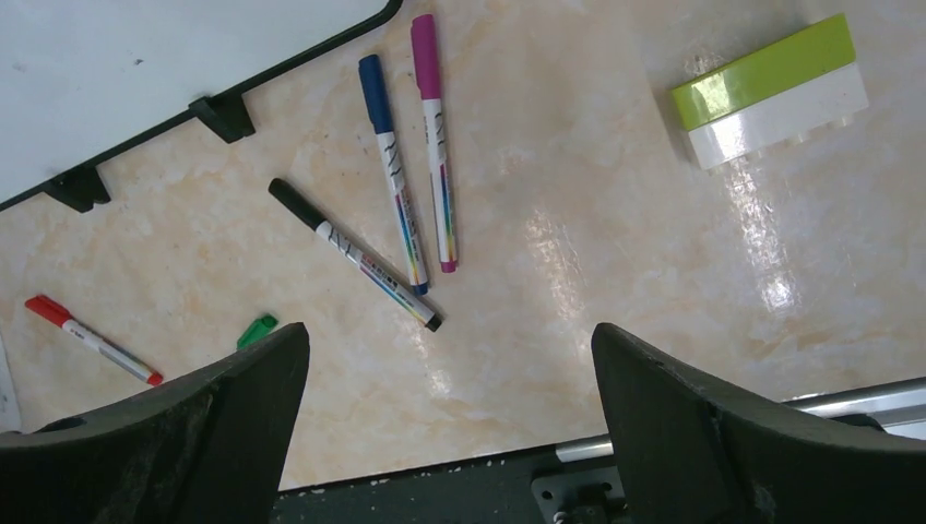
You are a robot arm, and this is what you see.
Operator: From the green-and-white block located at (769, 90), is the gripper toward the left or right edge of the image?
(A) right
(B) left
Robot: B
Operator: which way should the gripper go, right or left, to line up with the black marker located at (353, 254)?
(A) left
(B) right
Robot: A
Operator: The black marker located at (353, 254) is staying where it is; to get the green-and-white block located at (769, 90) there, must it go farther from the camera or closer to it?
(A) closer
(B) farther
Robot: B
